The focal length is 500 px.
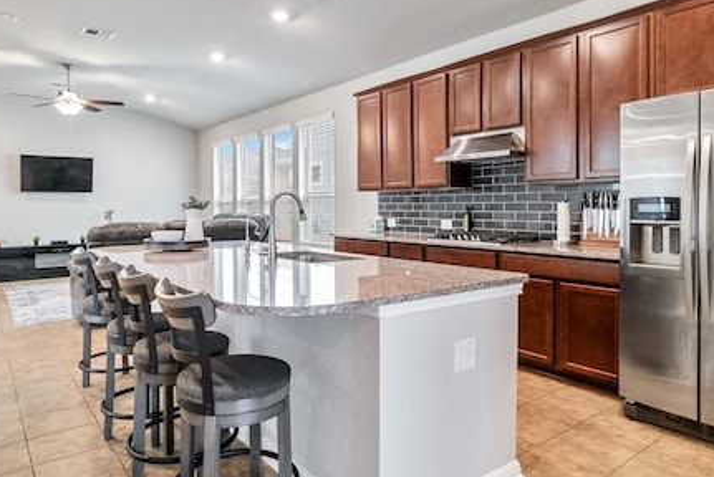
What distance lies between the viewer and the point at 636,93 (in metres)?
3.26

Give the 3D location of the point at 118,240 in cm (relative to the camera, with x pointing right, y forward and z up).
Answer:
(-279, 577, -2)

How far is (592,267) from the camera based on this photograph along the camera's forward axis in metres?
3.18

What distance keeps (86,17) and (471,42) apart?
12.5ft

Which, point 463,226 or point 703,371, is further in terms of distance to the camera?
point 463,226

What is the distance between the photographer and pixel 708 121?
2.50 metres

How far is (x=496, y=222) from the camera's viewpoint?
4.58m

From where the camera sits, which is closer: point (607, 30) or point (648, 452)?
point (648, 452)

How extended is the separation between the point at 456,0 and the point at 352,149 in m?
2.52

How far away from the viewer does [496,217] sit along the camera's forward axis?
458 centimetres

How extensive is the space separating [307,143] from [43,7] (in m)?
3.45

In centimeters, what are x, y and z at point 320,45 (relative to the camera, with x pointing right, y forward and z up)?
(-40, 533, 210)

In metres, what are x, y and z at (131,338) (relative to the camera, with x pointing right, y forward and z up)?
(-1.11, 2.44, -0.49)

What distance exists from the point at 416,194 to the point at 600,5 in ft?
7.87

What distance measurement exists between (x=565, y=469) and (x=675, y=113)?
73.8 inches

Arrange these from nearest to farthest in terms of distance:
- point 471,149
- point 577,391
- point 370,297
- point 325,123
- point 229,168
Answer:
point 370,297, point 577,391, point 471,149, point 325,123, point 229,168

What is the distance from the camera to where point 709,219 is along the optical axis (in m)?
2.50

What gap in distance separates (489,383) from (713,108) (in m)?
1.77

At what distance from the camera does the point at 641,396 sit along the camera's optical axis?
111 inches

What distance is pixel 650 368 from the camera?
2.78m

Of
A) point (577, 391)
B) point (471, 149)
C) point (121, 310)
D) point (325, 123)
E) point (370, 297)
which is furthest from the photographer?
point (325, 123)

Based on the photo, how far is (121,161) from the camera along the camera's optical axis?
9396 mm

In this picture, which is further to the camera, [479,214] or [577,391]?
[479,214]
